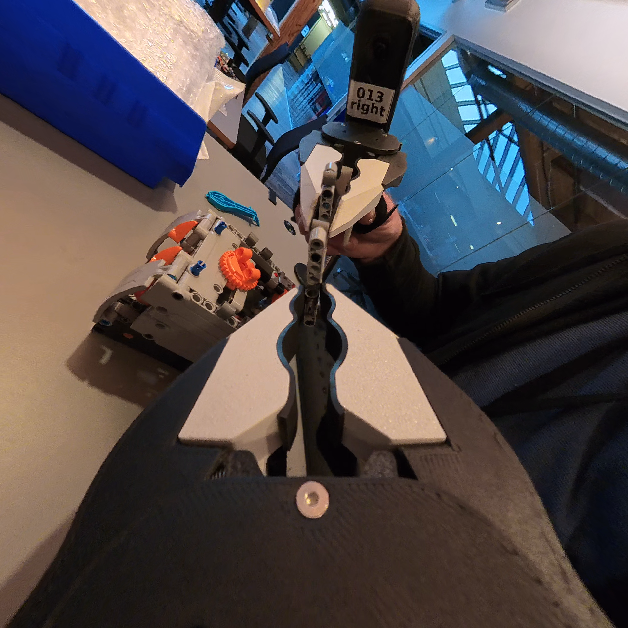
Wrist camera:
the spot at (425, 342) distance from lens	44.7 cm
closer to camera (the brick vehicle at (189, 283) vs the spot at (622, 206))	the brick vehicle at (189, 283)
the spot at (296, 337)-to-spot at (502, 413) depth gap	19.4 cm
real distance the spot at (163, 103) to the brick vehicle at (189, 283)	18.7 cm
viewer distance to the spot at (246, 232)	40.4 cm
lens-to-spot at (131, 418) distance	18.0 cm
